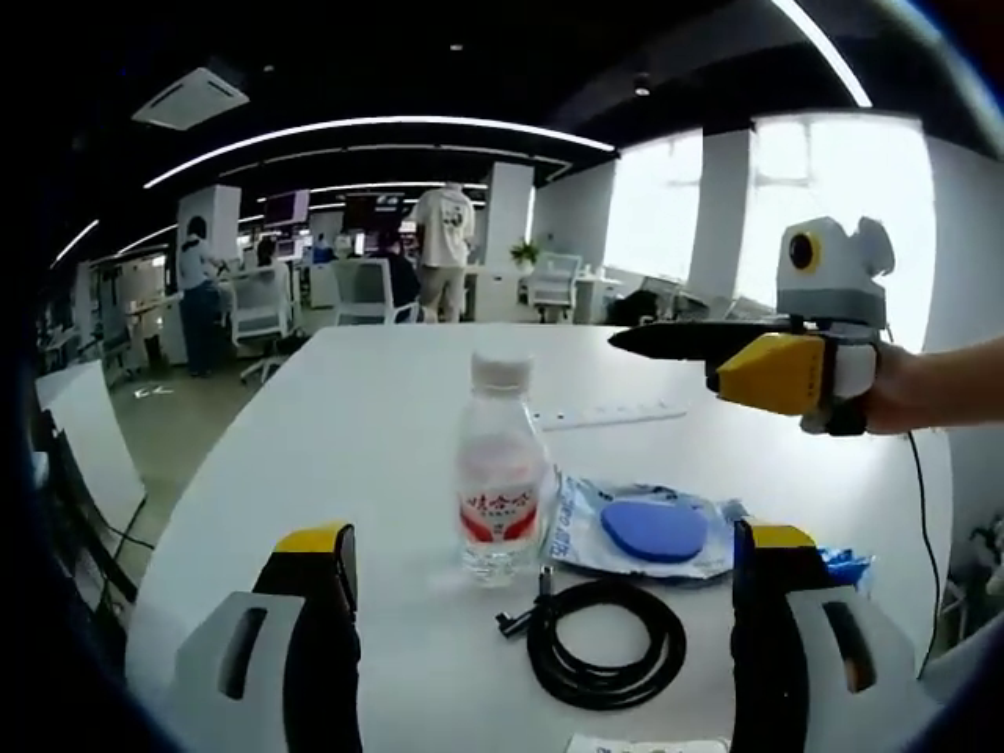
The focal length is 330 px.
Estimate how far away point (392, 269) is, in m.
1.891
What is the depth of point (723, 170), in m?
2.230
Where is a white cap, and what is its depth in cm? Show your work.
Location: (493, 372)
Opposite edges: (472, 369), (530, 374)
Span in the image = √((530 − 472)² + (374 − 369)²) = 58 px
True span ≈ 2.9 cm
Depth = focal length × true span ÷ span in the image = 330 × 2.9 ÷ 58 = 16.5 cm
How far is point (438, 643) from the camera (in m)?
0.167
